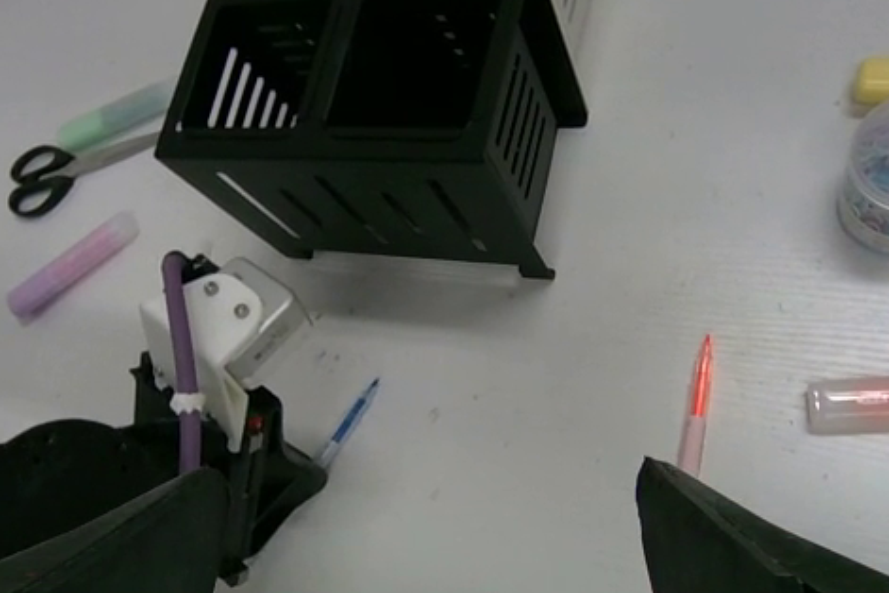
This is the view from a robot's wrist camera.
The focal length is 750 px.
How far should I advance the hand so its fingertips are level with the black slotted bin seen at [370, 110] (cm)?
In the gripper's forward direction, the gap from the tips to the black slotted bin seen at [370, 110] measures 27.3 centimetres.

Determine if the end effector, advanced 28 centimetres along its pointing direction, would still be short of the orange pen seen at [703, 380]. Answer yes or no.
no

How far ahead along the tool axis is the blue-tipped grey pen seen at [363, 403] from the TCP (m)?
Projected onto the approach axis, the distance from the fingertips to the blue-tipped grey pen seen at [363, 403] comes to 0.201 metres.

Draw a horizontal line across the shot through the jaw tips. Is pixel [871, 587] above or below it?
Pixel [871, 587] appears below the jaw tips in the shot.

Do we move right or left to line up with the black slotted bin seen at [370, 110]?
With the gripper as reference, the black slotted bin seen at [370, 110] sits to the left.

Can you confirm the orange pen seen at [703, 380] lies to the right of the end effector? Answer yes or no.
yes

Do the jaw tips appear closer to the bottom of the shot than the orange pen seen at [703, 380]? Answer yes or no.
Yes.

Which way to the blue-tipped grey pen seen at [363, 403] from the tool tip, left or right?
In the photo, the blue-tipped grey pen seen at [363, 403] is found to the left of the gripper.

